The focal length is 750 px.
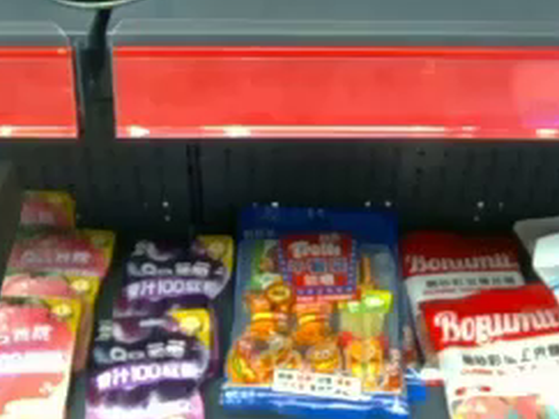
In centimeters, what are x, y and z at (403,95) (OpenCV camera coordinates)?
(5.5, -5.0, 33.9)

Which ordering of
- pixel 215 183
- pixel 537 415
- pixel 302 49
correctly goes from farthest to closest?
pixel 215 183, pixel 537 415, pixel 302 49

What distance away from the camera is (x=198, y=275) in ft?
2.454

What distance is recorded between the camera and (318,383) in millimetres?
651

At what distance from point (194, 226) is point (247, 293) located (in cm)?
13.2

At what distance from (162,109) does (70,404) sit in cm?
40.8

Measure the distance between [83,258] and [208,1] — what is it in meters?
0.460

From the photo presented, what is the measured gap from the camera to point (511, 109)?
1.116ft

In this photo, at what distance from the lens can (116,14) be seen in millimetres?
352

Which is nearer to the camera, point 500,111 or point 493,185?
point 500,111

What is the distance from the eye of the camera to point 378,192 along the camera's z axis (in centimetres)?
79.4

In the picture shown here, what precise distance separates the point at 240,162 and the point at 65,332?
0.780 feet

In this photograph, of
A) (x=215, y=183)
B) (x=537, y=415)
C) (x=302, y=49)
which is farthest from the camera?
(x=215, y=183)

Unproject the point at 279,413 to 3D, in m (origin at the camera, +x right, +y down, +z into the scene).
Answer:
(-0.001, 0.177, 0.655)

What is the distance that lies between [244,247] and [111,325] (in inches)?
5.90

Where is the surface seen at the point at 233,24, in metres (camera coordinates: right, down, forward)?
(-0.021, -0.083, 0.344)

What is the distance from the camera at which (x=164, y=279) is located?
0.746 metres

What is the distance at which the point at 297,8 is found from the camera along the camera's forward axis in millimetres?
356

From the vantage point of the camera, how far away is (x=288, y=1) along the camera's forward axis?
36.2 cm

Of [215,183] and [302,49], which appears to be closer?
[302,49]

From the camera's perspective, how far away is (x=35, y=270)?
743mm

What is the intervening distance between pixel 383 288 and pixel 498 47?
0.417 m
